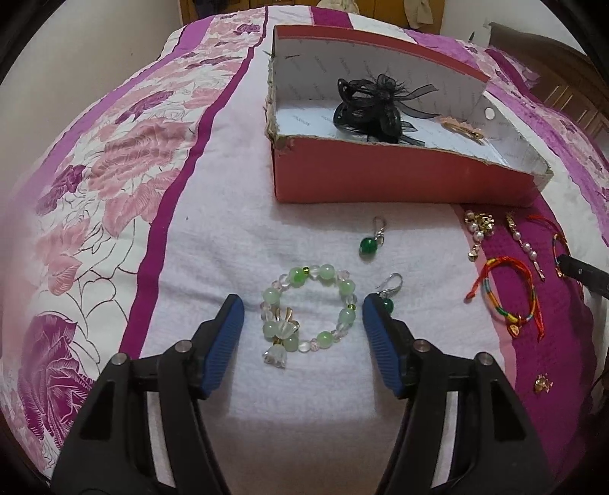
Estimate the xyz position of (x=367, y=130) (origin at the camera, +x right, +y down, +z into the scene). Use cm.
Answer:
(5.7, -9.7, 17.9)

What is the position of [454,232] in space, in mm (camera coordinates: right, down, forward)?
(102, -7, 131)

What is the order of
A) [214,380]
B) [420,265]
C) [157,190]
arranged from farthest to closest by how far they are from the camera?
[157,190]
[420,265]
[214,380]

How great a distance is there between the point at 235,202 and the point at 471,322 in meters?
0.155

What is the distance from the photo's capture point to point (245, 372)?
87 millimetres

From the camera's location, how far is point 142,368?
61mm

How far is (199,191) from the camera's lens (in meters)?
0.144

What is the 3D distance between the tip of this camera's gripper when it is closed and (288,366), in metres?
0.045

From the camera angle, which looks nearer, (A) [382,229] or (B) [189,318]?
(B) [189,318]

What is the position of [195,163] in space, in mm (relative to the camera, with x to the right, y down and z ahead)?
(-82, -62, 163)

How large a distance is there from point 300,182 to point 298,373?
0.094 m

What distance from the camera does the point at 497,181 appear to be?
11.9cm

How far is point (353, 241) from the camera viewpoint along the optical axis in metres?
0.124

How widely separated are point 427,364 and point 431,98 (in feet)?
0.967

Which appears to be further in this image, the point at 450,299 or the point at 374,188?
the point at 374,188

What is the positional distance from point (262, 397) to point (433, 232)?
131mm

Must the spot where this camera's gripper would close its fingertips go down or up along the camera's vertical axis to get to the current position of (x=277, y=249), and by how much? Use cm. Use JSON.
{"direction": "up", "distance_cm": 3.1}

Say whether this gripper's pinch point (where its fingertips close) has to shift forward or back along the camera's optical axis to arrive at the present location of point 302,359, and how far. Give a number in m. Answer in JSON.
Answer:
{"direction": "back", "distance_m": 0.039}

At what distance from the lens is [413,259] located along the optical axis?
0.388 feet

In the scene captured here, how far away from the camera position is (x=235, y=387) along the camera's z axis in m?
0.083

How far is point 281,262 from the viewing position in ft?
0.381

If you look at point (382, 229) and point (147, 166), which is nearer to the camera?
point (382, 229)

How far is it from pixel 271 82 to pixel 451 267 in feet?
0.554

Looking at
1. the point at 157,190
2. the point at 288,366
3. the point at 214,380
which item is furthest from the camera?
the point at 157,190

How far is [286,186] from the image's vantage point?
125 millimetres

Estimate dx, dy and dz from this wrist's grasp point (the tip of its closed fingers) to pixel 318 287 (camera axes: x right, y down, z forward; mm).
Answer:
(9, -14, -21)

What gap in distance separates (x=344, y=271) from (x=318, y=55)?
211 millimetres
